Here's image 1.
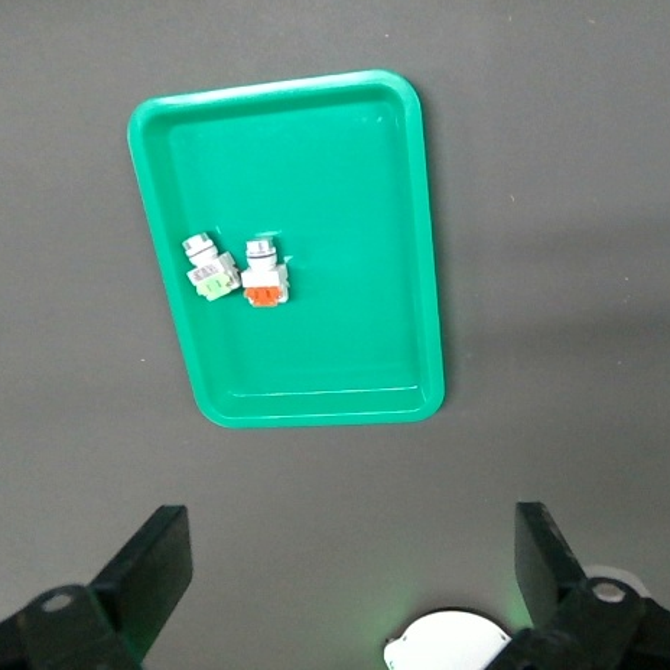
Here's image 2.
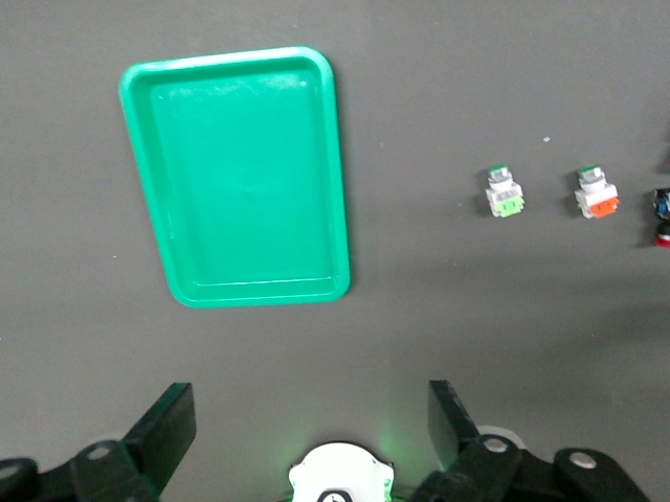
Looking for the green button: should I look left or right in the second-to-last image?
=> left
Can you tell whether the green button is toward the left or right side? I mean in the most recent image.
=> right
